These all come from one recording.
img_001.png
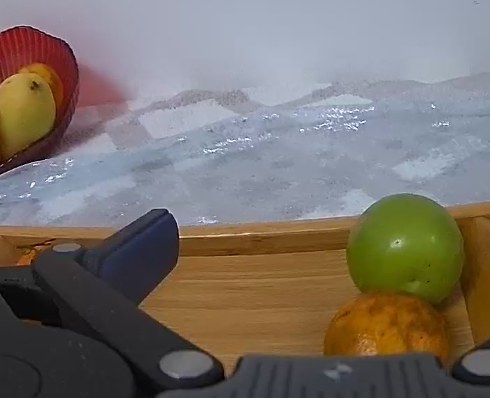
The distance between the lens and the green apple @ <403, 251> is 22 cm.
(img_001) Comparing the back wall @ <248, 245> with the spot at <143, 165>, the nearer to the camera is the back wall @ <248, 245>.
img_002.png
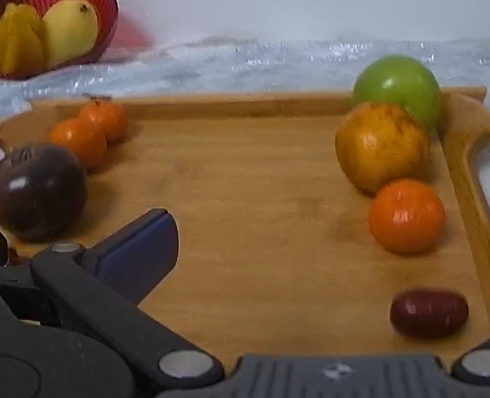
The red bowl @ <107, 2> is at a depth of 63 cm.
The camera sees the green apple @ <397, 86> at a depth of 30 cm.
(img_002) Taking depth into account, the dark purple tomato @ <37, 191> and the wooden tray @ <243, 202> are 12 cm apart.
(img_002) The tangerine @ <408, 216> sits 23 cm from the camera.
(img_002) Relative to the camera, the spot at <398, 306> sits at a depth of 20 cm.
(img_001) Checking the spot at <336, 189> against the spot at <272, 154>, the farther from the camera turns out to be the spot at <272, 154>.
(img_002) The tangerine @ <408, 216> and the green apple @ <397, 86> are 10 cm apart.
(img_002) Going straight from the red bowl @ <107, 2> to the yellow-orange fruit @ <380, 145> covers 50 cm.
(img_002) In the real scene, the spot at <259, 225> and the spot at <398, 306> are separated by 10 cm, point to point.
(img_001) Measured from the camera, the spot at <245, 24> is 59 cm away.
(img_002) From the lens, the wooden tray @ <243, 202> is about 30 cm away.
